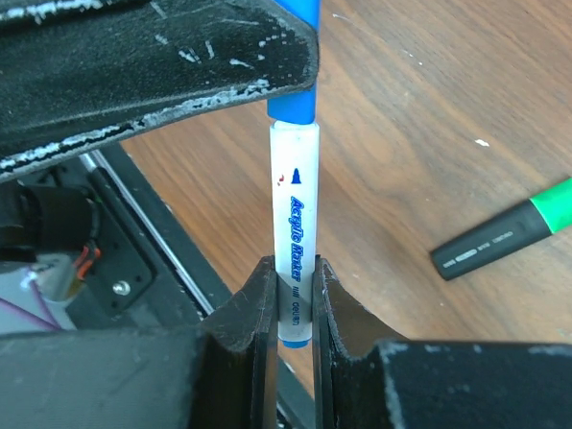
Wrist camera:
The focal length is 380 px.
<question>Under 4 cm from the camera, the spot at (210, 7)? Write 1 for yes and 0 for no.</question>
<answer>0</answer>
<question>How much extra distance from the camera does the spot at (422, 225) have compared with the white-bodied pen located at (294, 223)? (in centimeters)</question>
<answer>16.5 cm</answer>
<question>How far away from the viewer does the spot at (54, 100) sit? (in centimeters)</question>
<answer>7.4 cm</answer>
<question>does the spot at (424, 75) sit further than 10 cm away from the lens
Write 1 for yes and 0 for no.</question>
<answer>1</answer>
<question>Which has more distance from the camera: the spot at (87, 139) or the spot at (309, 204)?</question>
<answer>the spot at (309, 204)</answer>
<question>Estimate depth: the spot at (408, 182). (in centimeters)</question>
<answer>27.9 cm</answer>
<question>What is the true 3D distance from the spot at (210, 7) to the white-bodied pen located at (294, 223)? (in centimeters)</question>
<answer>5.9 cm</answer>
